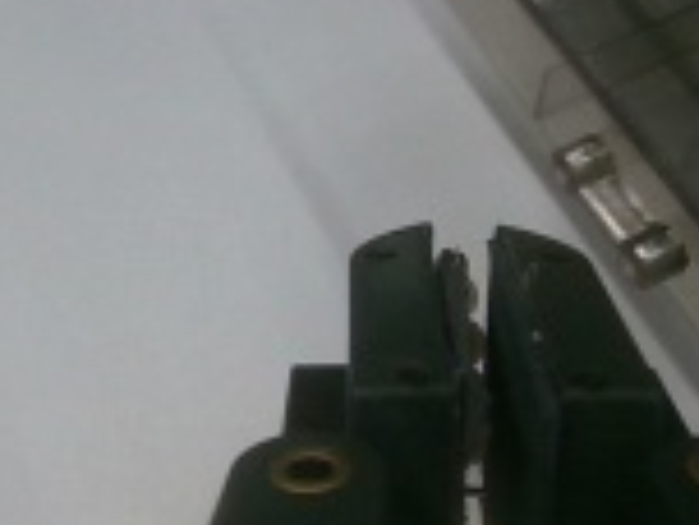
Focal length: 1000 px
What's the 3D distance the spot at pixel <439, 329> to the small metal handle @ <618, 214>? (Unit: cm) approx. 12.7cm
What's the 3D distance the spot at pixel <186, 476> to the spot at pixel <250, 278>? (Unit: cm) approx. 6.1cm
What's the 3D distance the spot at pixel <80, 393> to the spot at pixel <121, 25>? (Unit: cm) approx. 13.4cm
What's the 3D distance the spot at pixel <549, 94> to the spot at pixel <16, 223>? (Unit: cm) approx. 16.6cm
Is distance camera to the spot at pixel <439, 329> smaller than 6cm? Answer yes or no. no
